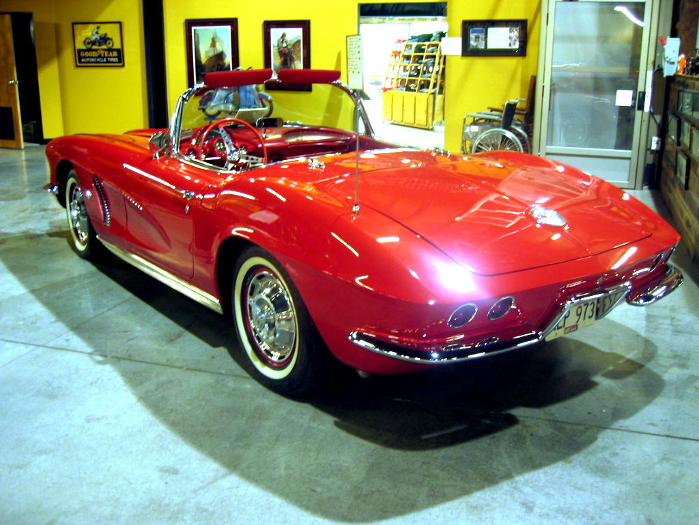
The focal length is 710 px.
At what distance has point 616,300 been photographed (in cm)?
255

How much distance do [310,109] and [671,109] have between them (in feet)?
15.2

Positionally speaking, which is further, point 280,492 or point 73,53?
point 73,53

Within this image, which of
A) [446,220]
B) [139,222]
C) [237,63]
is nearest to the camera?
[446,220]

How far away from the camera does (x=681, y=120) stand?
5.99 metres

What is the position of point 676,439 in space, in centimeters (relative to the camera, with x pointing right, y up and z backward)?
(113, -62, -246)

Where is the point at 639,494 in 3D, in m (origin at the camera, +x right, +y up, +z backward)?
(0.88, -0.70, -2.15)

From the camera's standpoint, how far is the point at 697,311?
12.2ft

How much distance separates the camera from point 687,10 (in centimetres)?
695

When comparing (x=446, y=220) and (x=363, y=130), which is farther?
(x=363, y=130)

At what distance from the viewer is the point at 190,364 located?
313cm

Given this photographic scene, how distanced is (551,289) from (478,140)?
518 cm

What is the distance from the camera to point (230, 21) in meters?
9.84

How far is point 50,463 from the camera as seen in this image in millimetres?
2354

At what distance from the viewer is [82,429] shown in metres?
2.57

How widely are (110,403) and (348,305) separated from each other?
43.9 inches

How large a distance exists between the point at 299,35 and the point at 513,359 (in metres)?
7.50

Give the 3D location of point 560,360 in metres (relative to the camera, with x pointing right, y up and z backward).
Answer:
(0.93, -0.43, -3.12)

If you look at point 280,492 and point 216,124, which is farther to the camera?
point 216,124

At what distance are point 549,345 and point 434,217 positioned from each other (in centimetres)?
114

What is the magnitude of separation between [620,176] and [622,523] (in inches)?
244

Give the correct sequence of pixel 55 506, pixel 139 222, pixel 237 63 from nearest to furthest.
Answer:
pixel 55 506, pixel 139 222, pixel 237 63

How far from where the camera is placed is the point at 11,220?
19.6 ft
